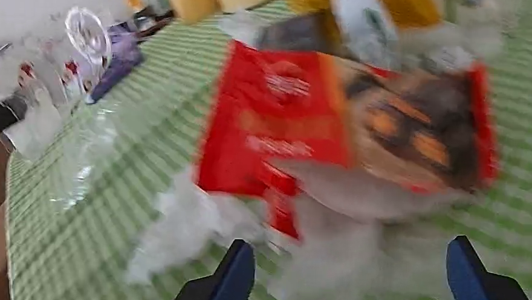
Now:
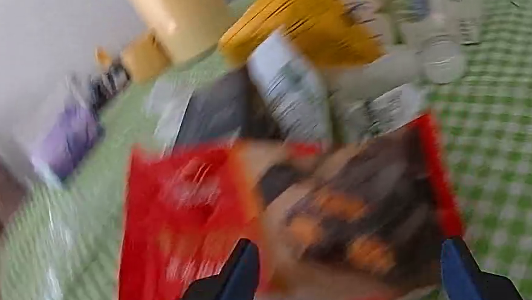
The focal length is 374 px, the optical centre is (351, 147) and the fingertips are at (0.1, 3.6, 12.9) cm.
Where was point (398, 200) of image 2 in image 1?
[456, 117]
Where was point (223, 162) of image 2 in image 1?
[313, 64]
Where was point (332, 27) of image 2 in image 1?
out of view
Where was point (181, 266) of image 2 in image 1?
[261, 141]
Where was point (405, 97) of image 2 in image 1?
[459, 54]
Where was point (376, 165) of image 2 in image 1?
[440, 88]
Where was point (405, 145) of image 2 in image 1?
[461, 82]
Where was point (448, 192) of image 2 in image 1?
[487, 128]
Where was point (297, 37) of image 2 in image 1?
out of view
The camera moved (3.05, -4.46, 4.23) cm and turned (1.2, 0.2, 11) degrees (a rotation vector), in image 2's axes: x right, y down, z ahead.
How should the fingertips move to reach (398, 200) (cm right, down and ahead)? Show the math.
Match in image 1: (456, 117)
Lens distortion: small
With the camera's turn undone = (456, 117) rotated by (-1.2, -0.2, -11) degrees = (448, 106)
Parallax in y = 106 − 200 = -94 px
Pixels from centre = 106 − 147 = -41 px
Depth = (focal length × move down − pixels from centre × move ahead) ÷ parallax = (374 × (-4.46) − (-41) × 4.23) ÷ (-94) = (-1668.04 − (-173.43)) ÷ (-94) = -1494.61 ÷ (-94) = 15.9 cm
Right of the camera = (x − centre x) × depth ÷ focal length = (398 − 351) × 15.9 ÷ 374 = 2.0 cm
Down from the camera = (y − centre y) × depth ÷ focal length = (200 − 147) × 15.9 ÷ 374 = 2.3 cm
Offset = (right, down, depth) − fingertips = (2.0, 2.3, 15.9) − (0.1, 3.6, 12.9) = (1.9, -1.3, 3.0) cm
Would the fingertips close on that exact spot? no
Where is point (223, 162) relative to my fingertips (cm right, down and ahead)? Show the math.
Match in image 1: (313, 64)
Lens distortion: small
With the camera's turn undone = (313, 64) rotated by (-1.2, -0.2, -11) degrees = (298, 81)
Parallax in y = 81 − 162 = -81 px
Pixels from centre = 81 − 147 = -66 px
Depth = (focal length × move down − pixels from centre × move ahead) ÷ parallax = (374 × (-4.46) − (-66) × 4.23) ÷ (-81) = (-1668.04 − (-279.18)) ÷ (-81) = -1388.86 ÷ (-81) = 17.1 cm
Right of the camera ≈ -6.2 cm
Down from the camera ≈ 0.7 cm
Offset = (right, down, depth) − fingertips = (-6.2, 0.7, 17.1) − (0.1, 3.6, 12.9) = (-6.3, -2.9, 4.2) cm
Would the fingertips close on that exact spot? no
